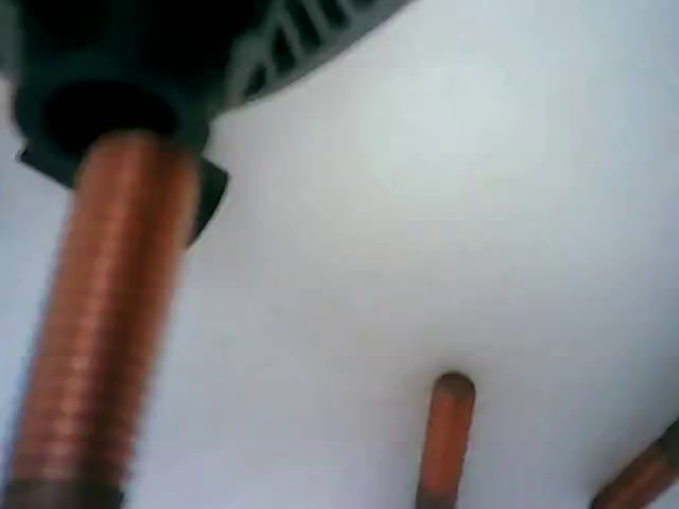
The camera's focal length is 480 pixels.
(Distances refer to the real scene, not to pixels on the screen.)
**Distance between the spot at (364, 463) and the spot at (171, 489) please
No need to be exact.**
About 0.07 meters.

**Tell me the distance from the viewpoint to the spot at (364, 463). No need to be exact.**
Depth: 0.18 meters.

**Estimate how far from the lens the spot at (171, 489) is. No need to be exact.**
The spot at (171, 489) sits about 0.18 meters away.

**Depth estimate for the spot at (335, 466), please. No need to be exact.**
It's about 0.18 meters away.

